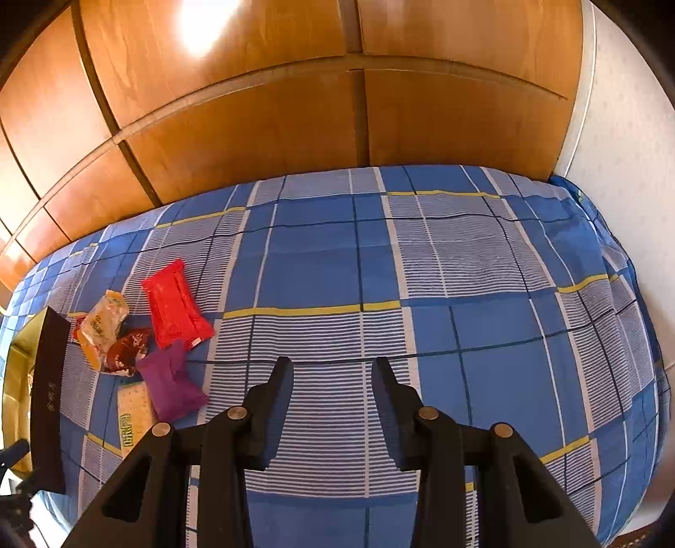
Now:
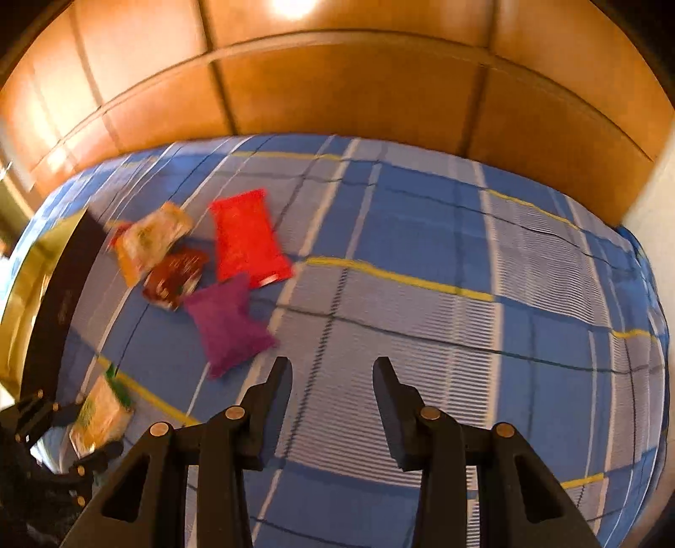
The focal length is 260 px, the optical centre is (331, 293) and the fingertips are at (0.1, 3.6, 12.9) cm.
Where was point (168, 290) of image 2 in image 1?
[123, 366]
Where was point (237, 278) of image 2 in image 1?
[173, 345]
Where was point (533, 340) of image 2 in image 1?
[456, 331]
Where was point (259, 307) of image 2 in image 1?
[194, 366]
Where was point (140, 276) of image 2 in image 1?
[101, 360]
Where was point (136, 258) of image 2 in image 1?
[95, 344]
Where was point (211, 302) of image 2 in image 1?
[158, 370]
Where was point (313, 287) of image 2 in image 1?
[230, 340]
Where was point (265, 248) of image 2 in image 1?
[188, 314]
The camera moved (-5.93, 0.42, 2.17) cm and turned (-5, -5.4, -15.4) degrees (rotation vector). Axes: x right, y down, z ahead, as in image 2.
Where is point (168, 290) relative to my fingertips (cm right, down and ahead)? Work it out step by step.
Same point in image 1: (123, 366)
Lens distortion: too large to triangulate
Depth by eye ≈ 18.4 cm
Right of the camera ≈ -13.5 cm
Down from the camera ≈ -0.3 cm
From the fingertips = (right, down, depth) − fingertips = (-13.5, -0.3, 18.4) − (0.1, 3.6, 12.9) = (-13.6, -3.9, 5.5) cm
Would the fingertips close on that exact spot? no
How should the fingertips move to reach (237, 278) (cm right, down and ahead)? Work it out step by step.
Same point in image 1: (173, 345)
Lens distortion: too large to triangulate
Depth by eye ≈ 18.5 cm
Right of the camera ≈ -7.1 cm
Down from the camera ≈ -1.2 cm
From the fingertips = (right, down, depth) − fingertips = (-7.1, -1.2, 18.5) − (0.1, 3.6, 12.9) = (-7.2, -4.8, 5.6) cm
Would the fingertips close on that exact spot? no
